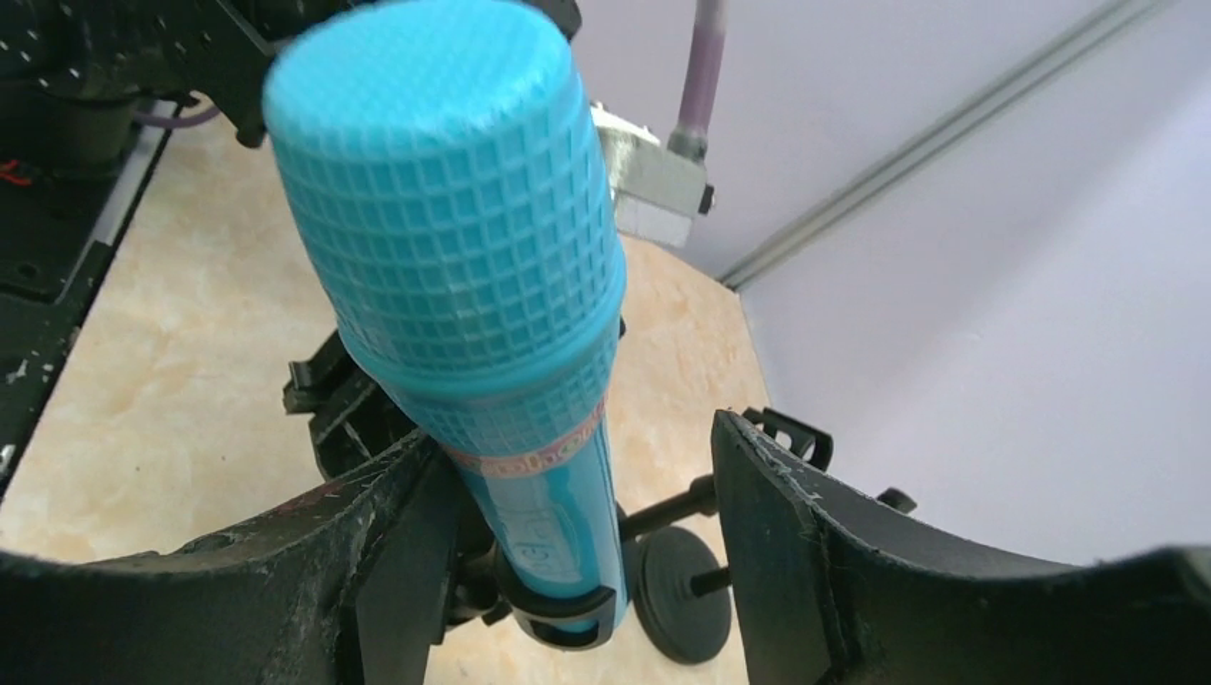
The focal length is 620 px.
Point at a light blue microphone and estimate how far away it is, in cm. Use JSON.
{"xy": [430, 124], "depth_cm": 6.2}
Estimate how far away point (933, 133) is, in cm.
78.7
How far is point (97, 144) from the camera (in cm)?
32.8
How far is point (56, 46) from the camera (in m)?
0.261
